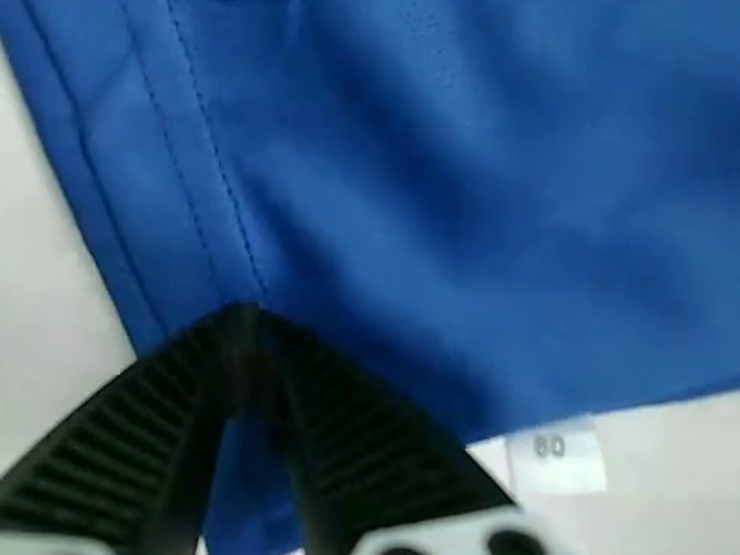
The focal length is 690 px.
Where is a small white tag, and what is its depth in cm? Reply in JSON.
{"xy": [555, 458], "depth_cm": 13.5}
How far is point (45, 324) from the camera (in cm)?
13.5
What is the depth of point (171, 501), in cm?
8.8
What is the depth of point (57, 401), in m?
0.139
